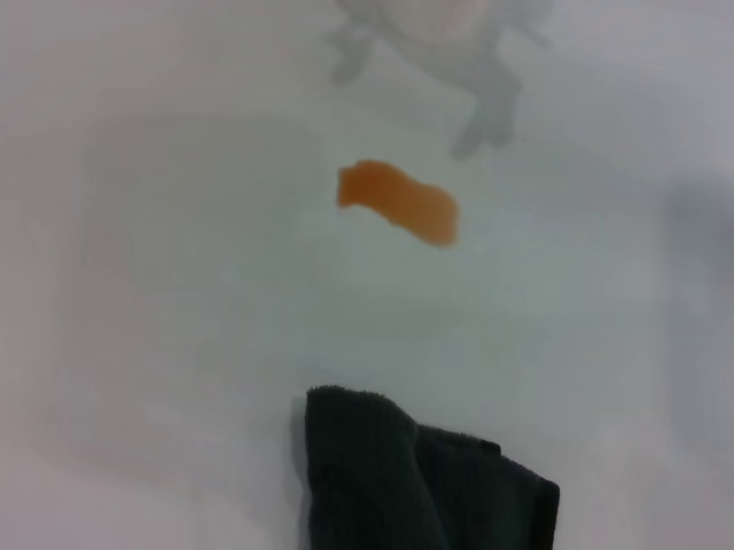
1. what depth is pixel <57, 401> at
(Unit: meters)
0.245 meters
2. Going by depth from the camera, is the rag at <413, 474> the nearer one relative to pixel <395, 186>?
yes
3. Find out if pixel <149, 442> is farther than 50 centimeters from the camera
no
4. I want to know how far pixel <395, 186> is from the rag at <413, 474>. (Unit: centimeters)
14.6 centimeters
